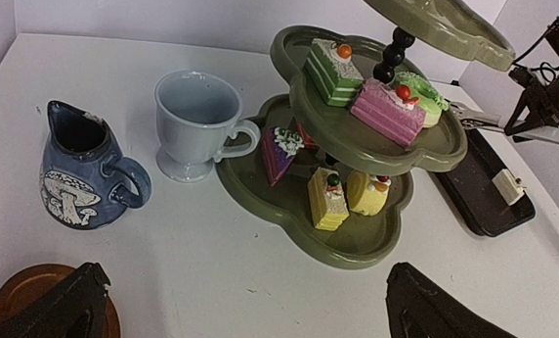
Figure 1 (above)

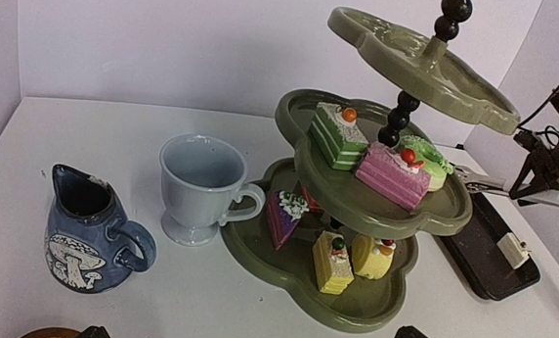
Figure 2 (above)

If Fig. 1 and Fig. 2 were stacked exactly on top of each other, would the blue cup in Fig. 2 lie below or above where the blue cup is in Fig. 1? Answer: Below.
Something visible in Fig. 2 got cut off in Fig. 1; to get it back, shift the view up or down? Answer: Up.
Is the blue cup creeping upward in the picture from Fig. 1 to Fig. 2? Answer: No.
